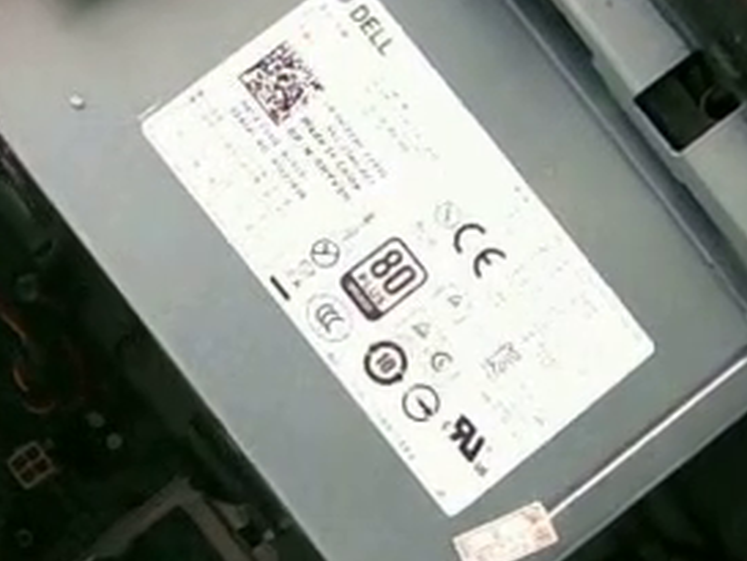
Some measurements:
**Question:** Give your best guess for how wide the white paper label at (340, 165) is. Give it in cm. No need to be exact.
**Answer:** 4 cm.

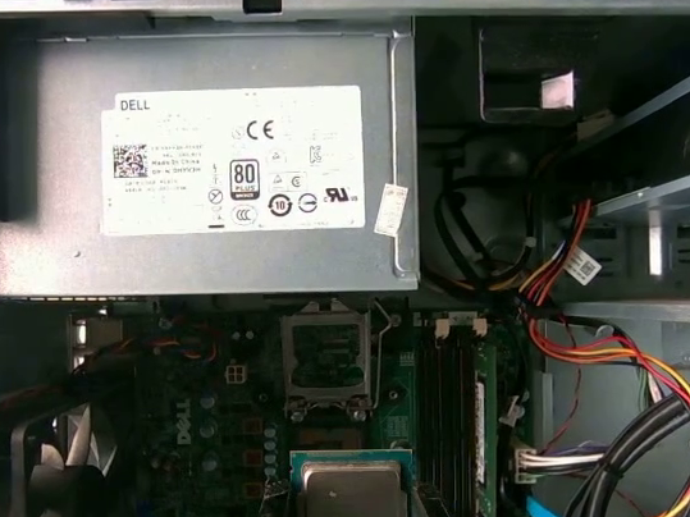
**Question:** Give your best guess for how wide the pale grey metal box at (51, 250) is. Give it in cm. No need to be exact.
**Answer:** 8 cm.

